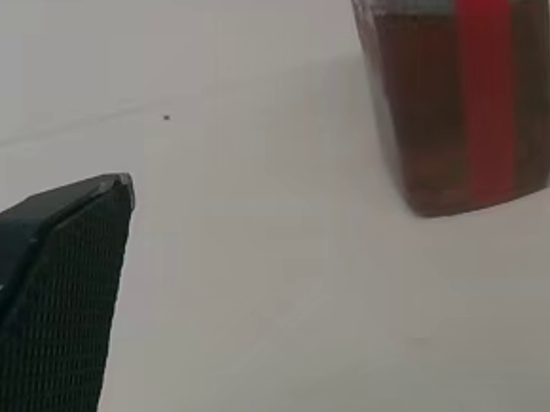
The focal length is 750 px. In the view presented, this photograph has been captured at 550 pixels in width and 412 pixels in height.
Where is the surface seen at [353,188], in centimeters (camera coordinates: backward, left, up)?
(-21.5, -2.3, 0.5)

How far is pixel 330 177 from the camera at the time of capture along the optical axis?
22.0cm

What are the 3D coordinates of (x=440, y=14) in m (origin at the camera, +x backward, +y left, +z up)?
(-0.159, -0.036, 0.042)

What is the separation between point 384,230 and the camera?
20.0cm

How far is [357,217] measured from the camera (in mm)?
206

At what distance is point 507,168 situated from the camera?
18.6cm

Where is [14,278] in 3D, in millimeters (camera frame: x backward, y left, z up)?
(-71, 24, -6)

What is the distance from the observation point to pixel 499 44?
0.16 m

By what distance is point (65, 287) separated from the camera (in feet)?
0.26

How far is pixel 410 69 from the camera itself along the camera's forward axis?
0.550ft

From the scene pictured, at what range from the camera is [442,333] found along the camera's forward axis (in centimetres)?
17.1

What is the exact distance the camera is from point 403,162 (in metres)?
0.19
